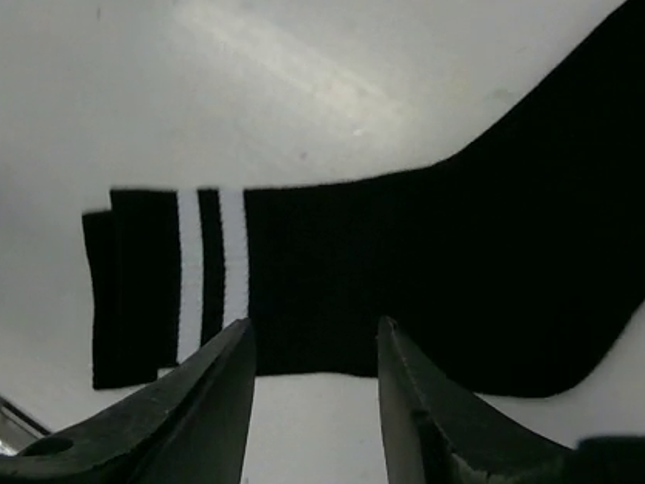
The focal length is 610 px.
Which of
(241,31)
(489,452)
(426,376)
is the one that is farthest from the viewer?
(241,31)

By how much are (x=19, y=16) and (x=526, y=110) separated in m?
0.219

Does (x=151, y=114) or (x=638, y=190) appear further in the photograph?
(x=151, y=114)

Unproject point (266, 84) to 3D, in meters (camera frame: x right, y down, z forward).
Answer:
(-0.023, -0.064, 0.249)

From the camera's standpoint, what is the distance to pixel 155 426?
8.4cm

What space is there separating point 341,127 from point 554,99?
0.081m

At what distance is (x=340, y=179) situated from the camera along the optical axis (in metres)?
0.242

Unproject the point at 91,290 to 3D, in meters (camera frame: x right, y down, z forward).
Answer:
(-0.098, 0.021, 0.260)

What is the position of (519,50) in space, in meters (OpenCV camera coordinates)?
(0.075, -0.073, 0.231)

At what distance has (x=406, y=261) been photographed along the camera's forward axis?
234 millimetres

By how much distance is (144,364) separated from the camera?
252mm

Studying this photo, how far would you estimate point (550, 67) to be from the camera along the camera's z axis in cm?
22.9

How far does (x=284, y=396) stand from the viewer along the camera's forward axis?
244mm

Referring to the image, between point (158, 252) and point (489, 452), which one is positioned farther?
point (158, 252)

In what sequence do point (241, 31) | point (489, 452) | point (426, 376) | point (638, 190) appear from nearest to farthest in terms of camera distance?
point (489, 452) < point (426, 376) < point (638, 190) < point (241, 31)

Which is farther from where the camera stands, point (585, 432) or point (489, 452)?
point (585, 432)

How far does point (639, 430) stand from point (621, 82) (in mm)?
129

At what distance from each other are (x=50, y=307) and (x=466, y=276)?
177 millimetres

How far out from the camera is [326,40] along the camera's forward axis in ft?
0.803

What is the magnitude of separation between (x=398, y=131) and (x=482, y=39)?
4.7 cm

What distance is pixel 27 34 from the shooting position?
0.268m

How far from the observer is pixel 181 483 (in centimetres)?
8.3

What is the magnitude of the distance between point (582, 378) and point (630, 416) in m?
0.022
